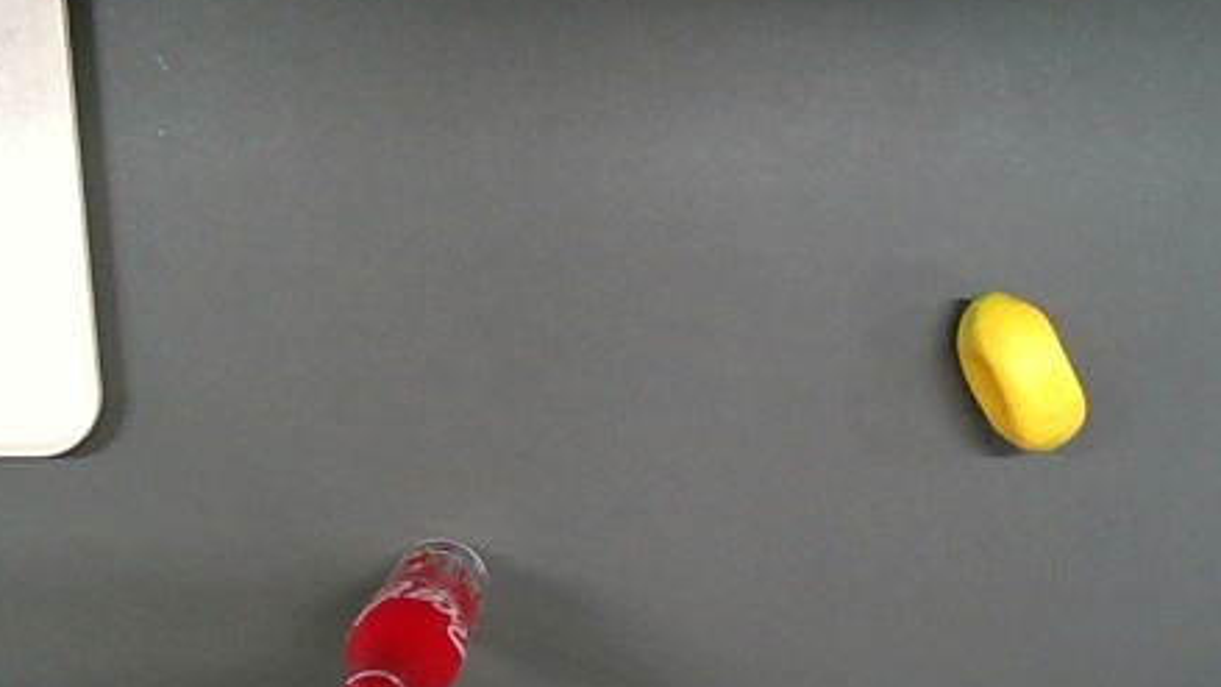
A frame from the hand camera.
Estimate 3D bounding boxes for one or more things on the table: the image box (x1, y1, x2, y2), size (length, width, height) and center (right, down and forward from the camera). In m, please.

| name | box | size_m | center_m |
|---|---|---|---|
| yellow plastic object | [957, 292, 1087, 451] | [0.083, 0.046, 0.047] | [0.208, 0.014, 0.559] |

